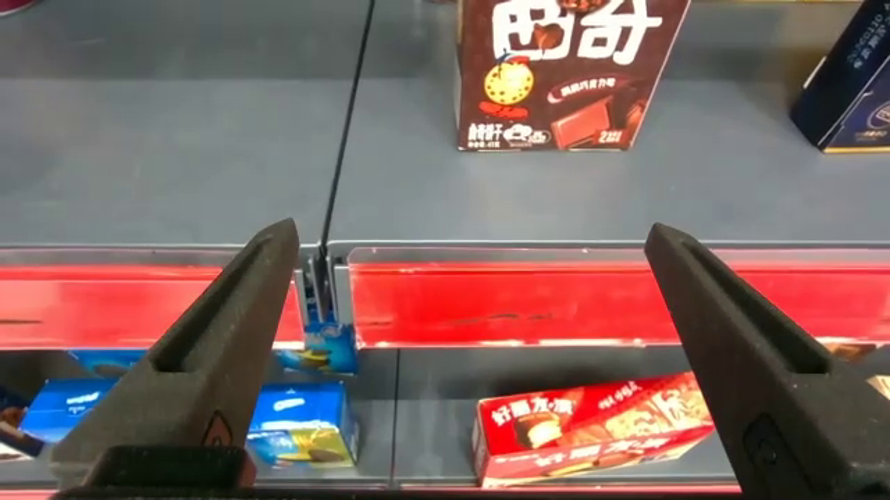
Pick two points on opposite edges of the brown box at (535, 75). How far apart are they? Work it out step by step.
Physical span ≈ 8.9 cm
Opposite edges: (459, 75), (659, 75)
Span in pixels = 659 - 459 = 200 px
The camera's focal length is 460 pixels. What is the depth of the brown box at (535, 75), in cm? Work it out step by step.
Distance from the camera = focal length * physical span / span in pixels = 460 * 8.9 / 200 = 20.5 cm
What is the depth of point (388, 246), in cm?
19.4
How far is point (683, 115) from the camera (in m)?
0.254
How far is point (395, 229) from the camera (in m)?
0.201
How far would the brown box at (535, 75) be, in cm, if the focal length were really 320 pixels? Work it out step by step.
Distance from the camera = focal length * physical span / span in pixels = 320 * 8.9 / 200 = 14.2 cm
